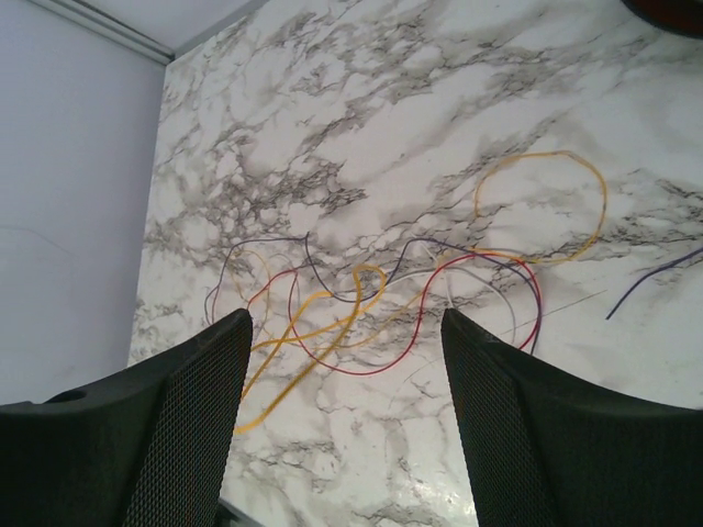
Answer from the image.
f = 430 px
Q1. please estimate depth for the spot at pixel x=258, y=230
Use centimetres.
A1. 58

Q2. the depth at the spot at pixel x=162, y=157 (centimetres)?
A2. 80

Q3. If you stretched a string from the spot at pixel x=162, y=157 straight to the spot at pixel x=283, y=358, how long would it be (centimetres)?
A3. 51

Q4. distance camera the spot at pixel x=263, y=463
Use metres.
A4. 0.52

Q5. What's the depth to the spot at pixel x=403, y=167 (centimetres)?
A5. 43

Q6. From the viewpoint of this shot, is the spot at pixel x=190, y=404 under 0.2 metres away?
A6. yep

